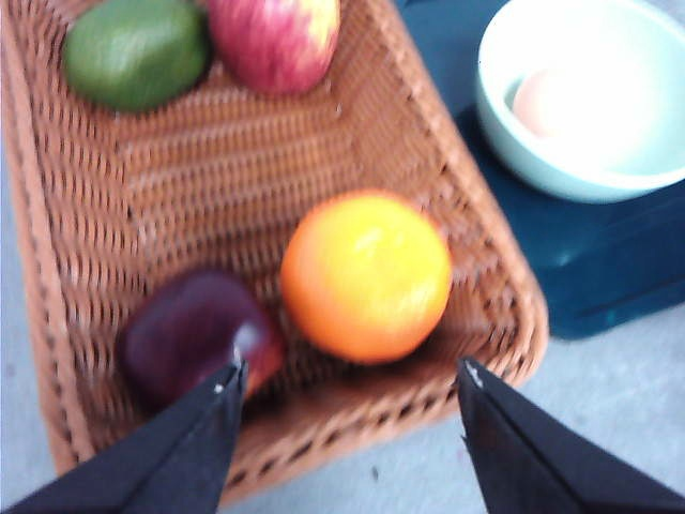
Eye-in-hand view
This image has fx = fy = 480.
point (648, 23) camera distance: 29.8cm
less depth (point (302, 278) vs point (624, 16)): point (302, 278)
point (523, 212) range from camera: 29.8cm
